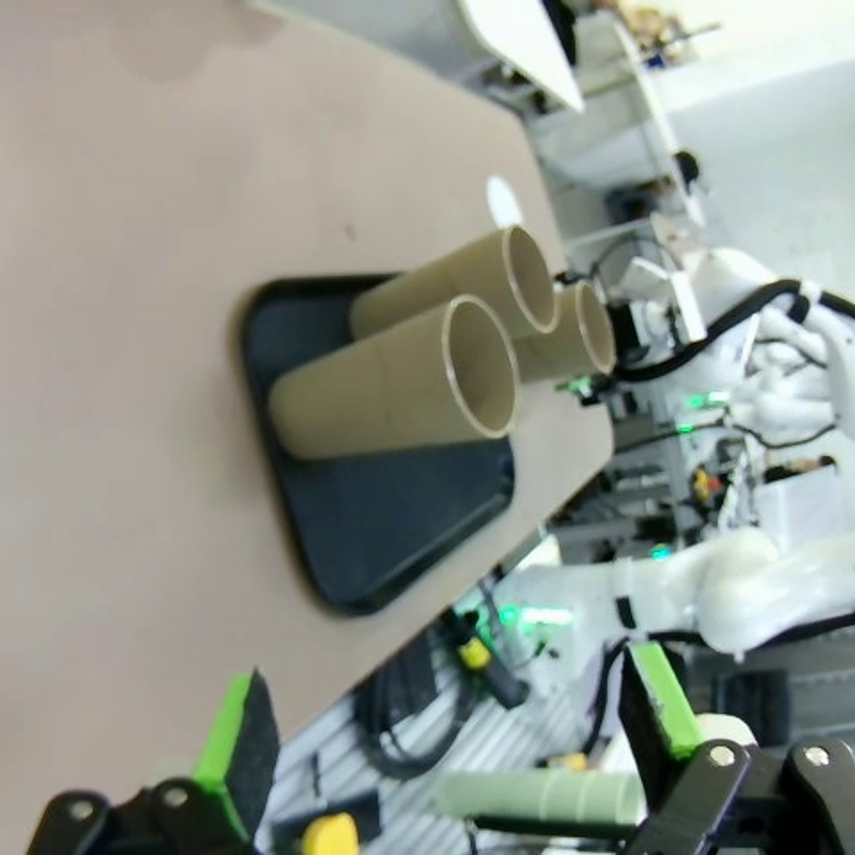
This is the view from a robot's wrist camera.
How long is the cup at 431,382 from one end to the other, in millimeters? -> 165
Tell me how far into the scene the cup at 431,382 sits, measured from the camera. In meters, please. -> 0.353
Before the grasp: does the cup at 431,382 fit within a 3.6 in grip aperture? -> yes
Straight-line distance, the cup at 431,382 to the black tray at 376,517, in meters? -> 0.196
